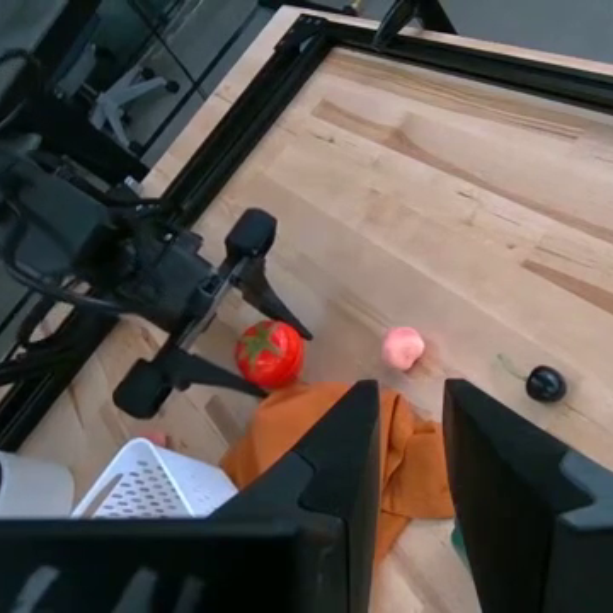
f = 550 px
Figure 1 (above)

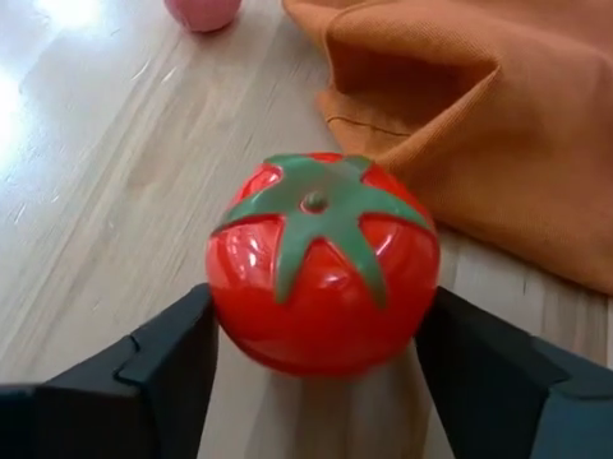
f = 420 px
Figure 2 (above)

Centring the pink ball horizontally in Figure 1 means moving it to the left.
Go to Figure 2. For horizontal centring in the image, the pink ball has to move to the right.
